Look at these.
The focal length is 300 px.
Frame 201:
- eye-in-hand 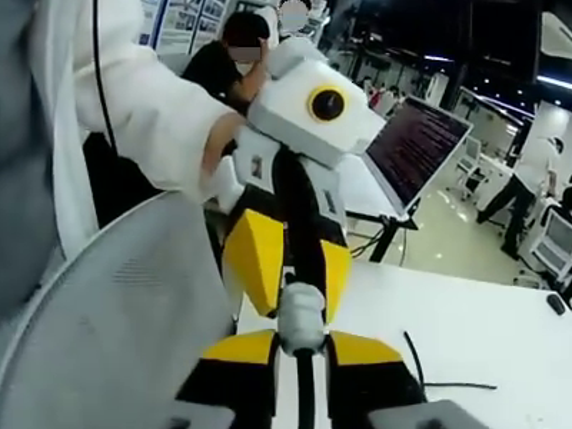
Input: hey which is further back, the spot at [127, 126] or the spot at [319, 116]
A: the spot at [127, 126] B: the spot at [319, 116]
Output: A
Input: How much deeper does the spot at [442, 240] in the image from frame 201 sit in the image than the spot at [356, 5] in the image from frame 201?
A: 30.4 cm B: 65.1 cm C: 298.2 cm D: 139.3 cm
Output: D
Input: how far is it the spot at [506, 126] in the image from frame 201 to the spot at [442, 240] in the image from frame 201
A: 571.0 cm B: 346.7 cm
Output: B
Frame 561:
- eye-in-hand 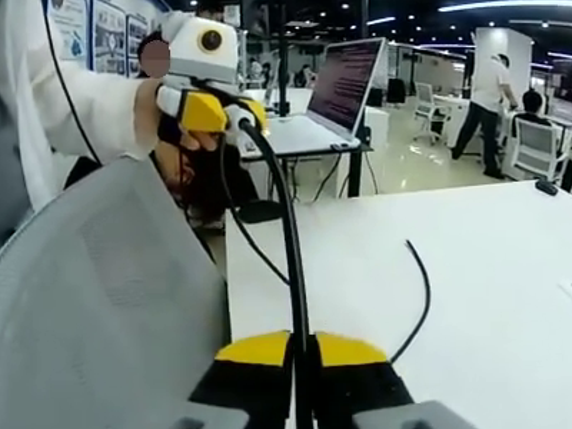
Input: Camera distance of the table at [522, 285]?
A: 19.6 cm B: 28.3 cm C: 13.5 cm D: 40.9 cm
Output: D
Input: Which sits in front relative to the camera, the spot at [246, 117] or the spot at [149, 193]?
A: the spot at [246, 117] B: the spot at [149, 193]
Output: A
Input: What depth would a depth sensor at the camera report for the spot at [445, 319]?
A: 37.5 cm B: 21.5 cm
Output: A
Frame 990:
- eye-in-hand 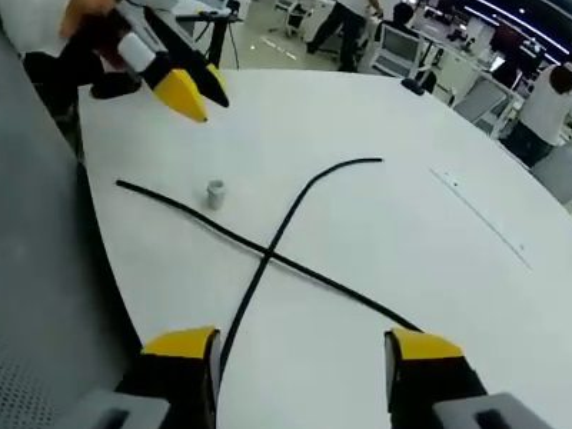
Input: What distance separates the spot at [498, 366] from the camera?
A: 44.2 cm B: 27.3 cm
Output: B
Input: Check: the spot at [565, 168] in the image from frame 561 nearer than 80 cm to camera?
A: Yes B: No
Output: B
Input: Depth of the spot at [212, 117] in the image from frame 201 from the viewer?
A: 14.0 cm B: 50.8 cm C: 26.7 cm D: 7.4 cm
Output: C
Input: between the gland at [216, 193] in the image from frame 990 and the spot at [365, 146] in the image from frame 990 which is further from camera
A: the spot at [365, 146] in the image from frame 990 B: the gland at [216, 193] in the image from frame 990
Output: A
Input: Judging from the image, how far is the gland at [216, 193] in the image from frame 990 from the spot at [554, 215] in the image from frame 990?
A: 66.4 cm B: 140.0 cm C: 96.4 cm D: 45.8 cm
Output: C
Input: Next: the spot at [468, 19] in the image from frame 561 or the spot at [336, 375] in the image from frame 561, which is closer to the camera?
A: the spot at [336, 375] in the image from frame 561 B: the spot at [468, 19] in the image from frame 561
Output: A
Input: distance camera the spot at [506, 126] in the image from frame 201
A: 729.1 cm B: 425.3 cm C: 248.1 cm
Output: B
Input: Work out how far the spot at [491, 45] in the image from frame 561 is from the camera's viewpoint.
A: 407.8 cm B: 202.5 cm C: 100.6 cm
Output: A
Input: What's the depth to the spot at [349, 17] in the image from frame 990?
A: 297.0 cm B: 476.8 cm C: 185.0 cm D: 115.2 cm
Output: A
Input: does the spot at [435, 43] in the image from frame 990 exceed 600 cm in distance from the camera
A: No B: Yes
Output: A
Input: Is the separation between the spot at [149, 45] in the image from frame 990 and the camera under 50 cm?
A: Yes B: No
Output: A
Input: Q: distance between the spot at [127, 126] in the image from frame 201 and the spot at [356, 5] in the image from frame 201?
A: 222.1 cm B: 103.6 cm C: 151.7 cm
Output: C
